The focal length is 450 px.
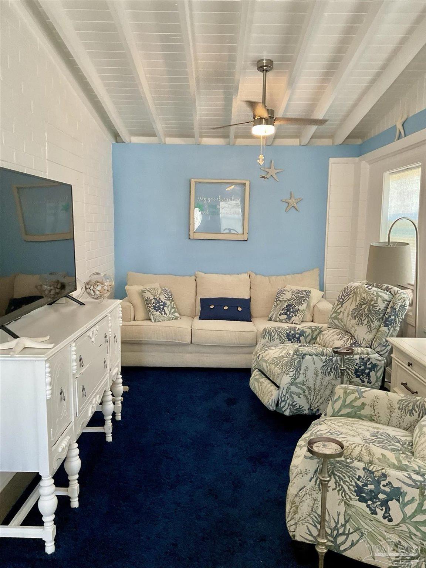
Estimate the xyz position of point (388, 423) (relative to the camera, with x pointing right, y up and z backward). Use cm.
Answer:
(87, -69, -221)

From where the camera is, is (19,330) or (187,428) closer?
(19,330)

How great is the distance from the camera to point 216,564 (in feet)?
6.40

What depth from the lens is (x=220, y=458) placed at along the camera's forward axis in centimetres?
284

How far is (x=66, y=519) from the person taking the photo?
7.37ft

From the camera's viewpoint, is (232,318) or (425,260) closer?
(425,260)

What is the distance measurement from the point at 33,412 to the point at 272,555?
1234mm

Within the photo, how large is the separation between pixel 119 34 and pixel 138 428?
2777 millimetres

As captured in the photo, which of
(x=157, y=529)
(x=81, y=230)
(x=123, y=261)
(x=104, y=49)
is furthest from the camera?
(x=123, y=261)

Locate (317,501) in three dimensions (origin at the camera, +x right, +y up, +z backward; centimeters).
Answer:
(42, -88, -180)

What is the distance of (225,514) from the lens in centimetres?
229

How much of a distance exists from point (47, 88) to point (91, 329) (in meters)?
1.87

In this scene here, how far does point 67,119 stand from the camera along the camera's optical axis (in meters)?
3.69

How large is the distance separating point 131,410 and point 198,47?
2858 mm

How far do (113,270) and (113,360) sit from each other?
2478 millimetres

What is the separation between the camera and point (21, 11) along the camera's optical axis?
2734 mm

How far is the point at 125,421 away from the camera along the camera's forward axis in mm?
3357

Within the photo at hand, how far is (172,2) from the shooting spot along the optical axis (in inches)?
113

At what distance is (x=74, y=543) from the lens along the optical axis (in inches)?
81.7

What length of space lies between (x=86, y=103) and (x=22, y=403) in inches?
126

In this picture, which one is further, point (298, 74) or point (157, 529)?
point (298, 74)

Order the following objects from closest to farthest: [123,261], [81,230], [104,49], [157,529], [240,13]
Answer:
1. [157,529]
2. [240,13]
3. [104,49]
4. [81,230]
5. [123,261]

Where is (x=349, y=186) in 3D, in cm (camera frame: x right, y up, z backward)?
(163, 117, -537)
